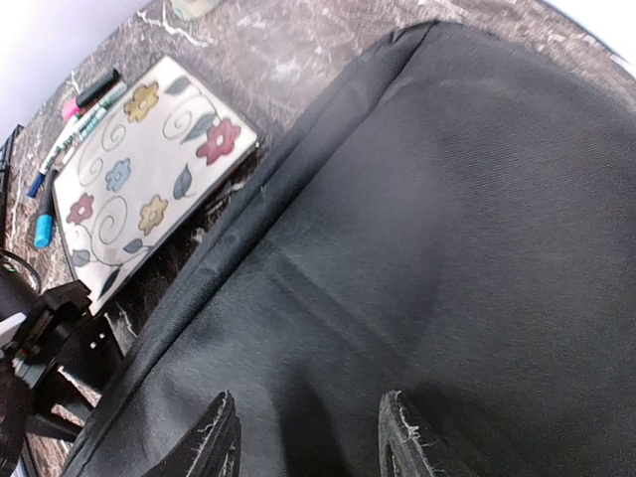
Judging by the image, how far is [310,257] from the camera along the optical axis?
0.440ft

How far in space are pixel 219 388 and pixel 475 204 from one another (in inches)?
4.86

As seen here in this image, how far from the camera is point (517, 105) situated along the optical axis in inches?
4.76

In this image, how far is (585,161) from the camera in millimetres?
105

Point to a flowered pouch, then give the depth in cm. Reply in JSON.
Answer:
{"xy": [139, 189], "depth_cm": 27.3}

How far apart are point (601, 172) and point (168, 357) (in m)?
0.202

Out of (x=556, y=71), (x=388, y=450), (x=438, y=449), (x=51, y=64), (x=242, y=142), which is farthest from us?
(x=51, y=64)

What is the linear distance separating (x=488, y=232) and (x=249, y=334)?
9.9cm

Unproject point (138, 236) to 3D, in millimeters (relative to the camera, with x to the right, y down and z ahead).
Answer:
(-139, -2, 254)

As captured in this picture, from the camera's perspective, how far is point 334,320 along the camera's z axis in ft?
0.402

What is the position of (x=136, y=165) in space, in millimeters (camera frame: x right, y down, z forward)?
(-161, -69, 285)

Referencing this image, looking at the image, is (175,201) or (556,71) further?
(175,201)

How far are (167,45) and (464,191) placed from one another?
409 mm

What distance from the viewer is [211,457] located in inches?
2.61

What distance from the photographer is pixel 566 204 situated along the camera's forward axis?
104mm

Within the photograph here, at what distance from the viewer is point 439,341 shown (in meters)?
0.108

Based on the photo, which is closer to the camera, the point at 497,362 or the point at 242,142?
the point at 497,362

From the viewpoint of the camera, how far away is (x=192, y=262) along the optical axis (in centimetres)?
14.7
